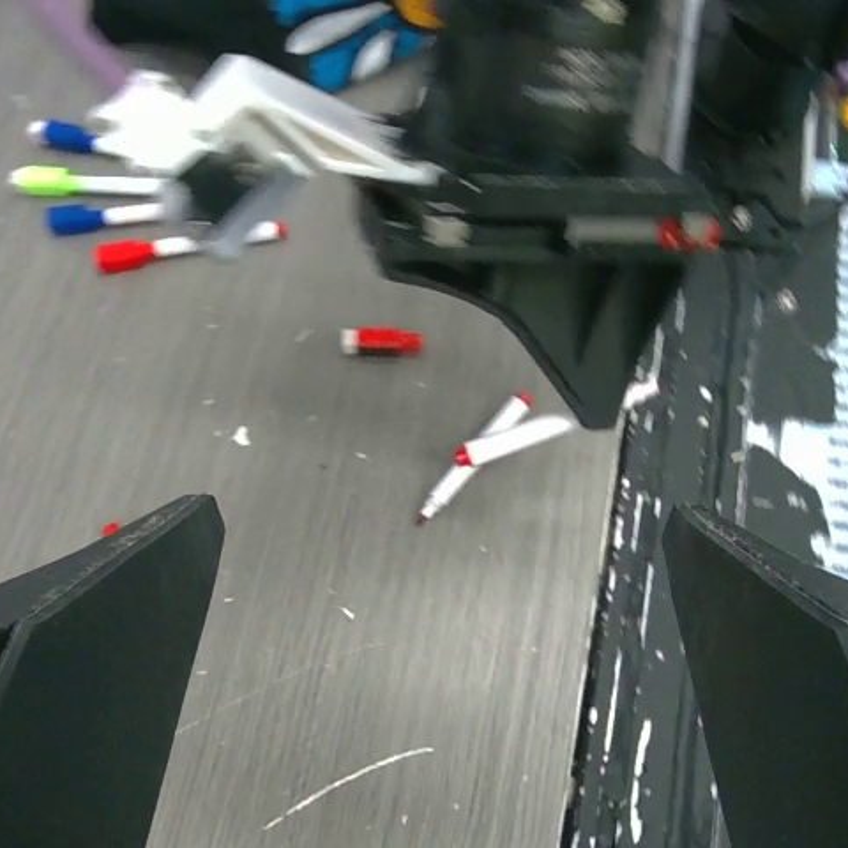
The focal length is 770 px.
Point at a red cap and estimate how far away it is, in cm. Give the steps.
Pixel: (121, 257)
Edges: (94, 261), (153, 251)
Size in pixels = sqrt((153 - 94)**2 + (261 - 251)**2) = 60 px
Physical size ~ 3.3 cm
Depth = focal length * physical size / size in pixels = 770 * 3.3 / 60 = 42.4 cm
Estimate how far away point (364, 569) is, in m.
0.369
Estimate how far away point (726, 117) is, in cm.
43.8
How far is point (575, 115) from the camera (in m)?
0.199
